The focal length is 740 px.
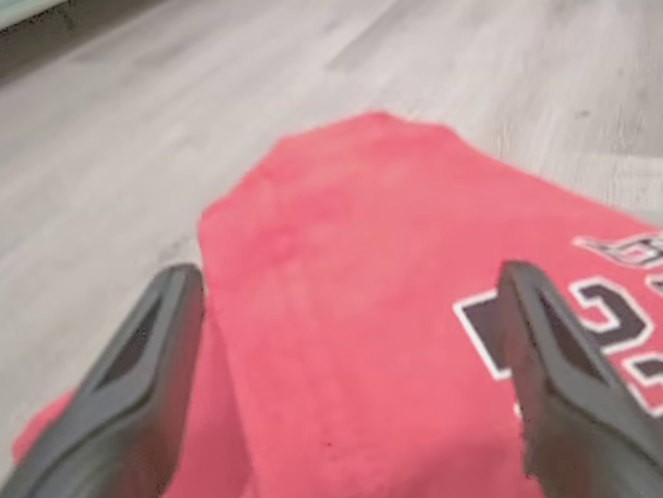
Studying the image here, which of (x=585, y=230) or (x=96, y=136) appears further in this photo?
(x=96, y=136)

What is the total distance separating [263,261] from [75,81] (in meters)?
1.76

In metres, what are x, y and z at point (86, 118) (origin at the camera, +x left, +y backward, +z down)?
(0.512, -1.544, -0.275)

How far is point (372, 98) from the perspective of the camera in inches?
56.76

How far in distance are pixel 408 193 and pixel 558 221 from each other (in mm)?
31

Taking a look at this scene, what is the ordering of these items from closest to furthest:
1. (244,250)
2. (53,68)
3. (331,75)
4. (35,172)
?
(244,250) < (35,172) < (331,75) < (53,68)

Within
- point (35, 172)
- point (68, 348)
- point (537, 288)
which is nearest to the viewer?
point (537, 288)

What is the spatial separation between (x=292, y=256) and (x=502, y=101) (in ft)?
4.22

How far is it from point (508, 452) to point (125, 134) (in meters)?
1.43

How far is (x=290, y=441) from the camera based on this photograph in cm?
11.3

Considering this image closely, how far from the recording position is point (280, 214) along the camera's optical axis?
0.15m

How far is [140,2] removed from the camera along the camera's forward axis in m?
2.32

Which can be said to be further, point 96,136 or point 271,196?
point 96,136

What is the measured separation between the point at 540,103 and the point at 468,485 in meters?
1.31

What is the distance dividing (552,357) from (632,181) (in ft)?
3.52

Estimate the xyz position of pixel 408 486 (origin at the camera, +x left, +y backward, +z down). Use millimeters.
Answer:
(-11, -107, 34)

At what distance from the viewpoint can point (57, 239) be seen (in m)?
1.14

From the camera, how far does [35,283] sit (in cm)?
105.2

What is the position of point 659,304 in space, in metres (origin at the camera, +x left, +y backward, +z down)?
(-0.059, -0.130, 0.010)

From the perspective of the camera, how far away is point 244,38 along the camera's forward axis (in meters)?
1.87

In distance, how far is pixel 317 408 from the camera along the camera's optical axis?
116 millimetres

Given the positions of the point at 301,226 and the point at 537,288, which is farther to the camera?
the point at 301,226

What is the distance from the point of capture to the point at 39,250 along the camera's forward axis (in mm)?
1128
